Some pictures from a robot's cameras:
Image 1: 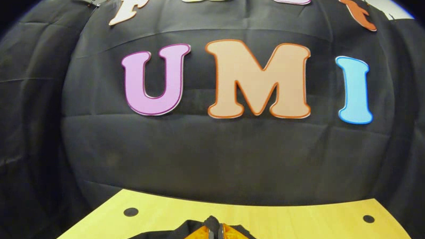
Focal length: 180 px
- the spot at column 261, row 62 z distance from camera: 567 mm
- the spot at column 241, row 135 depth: 605 mm
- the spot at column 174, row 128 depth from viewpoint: 644 mm
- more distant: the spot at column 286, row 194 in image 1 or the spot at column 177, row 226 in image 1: the spot at column 286, row 194 in image 1
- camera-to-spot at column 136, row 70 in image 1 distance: 628 mm
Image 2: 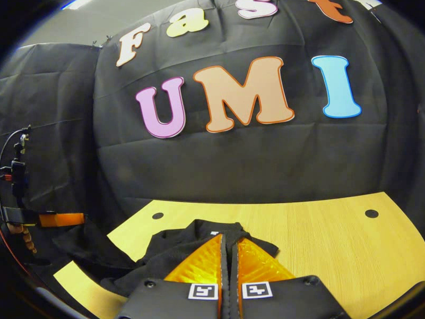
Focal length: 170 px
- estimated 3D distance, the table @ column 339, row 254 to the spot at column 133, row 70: 1190 mm
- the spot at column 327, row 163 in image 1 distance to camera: 548 mm
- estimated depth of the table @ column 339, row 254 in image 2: 284 mm
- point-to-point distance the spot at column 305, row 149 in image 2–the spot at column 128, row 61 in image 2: 1011 mm
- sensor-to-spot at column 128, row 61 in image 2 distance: 742 mm
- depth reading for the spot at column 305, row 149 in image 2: 624 mm
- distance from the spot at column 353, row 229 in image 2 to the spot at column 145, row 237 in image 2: 715 mm
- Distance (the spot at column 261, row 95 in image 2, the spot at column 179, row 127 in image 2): 387 mm
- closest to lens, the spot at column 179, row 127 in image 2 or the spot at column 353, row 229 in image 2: the spot at column 353, row 229 in image 2
